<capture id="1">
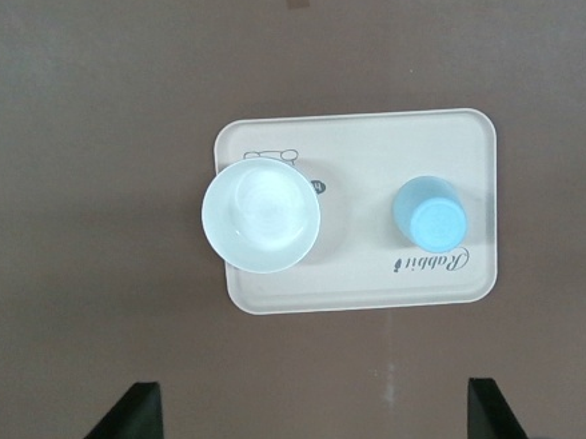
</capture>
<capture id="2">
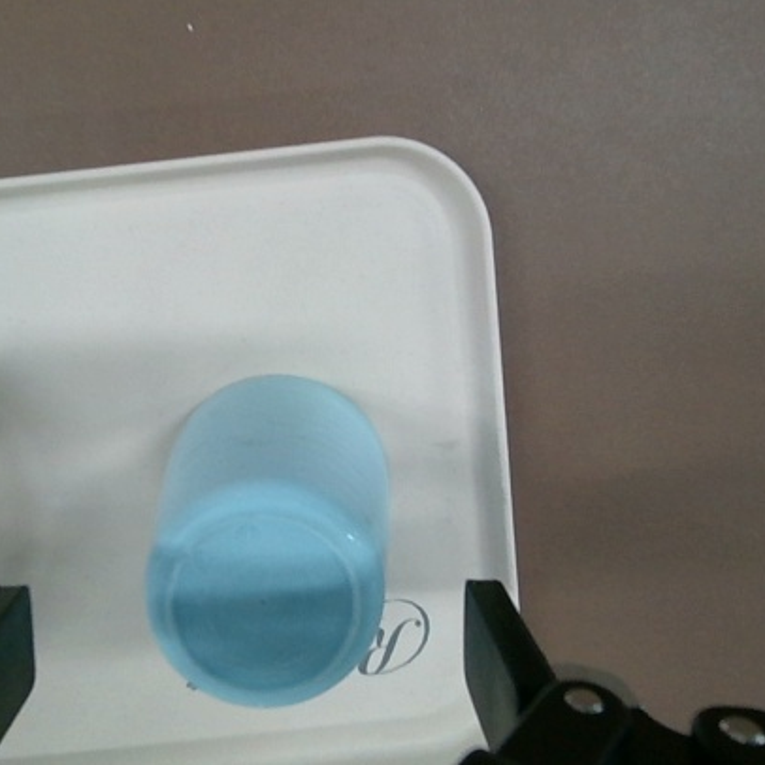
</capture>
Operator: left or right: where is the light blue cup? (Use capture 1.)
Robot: right
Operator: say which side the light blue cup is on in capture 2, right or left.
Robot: left
